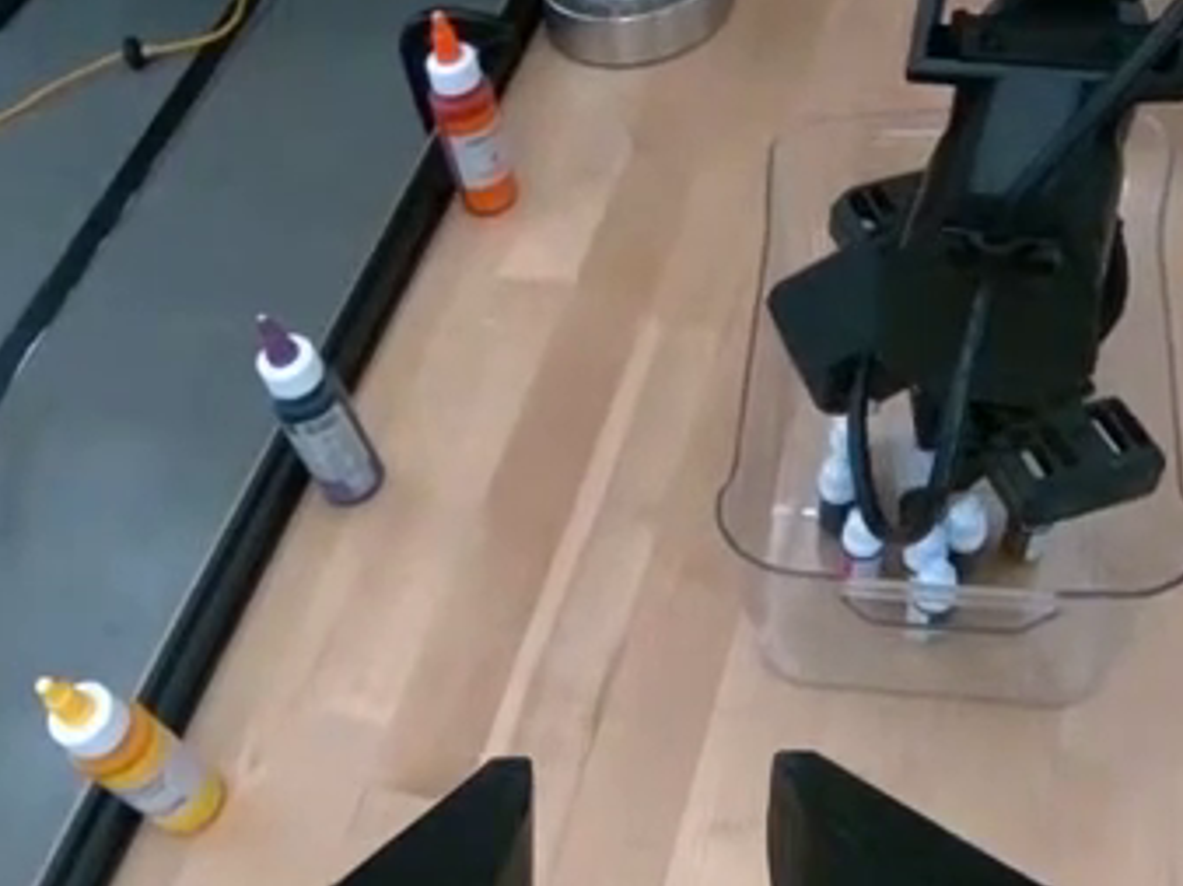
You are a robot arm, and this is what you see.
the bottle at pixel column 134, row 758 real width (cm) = 3.2
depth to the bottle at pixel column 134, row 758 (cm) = 45.5
